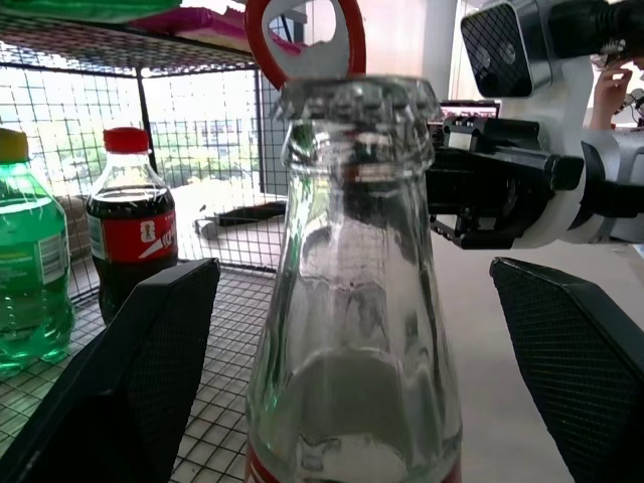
### Distance of the surface at (57,284) from the lens (millimetres)? No need to be exact. Format: JSON
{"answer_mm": 265}

### Would you say the surface at (215,20) sits under 300 mm away from the camera? Format: JSON
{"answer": true}

### how much farther is the surface at (60,333) compared to the surface at (200,282)
Report lengths in millimetres. No need to be exact. Format: JSON
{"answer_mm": 194}

### What's the distance from my viewpoint to the surface at (17,256) (millimetres)? No need to be exact. Format: JSON
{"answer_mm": 235}

### which one closer to camera, the surface at (253,303) or the surface at (531,330)? Format: JSON
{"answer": "surface at (531,330)"}

### How far is the surface at (215,20) to the surface at (60,333) (millimetres)? No need to be exact. Format: JSON
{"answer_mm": 237}

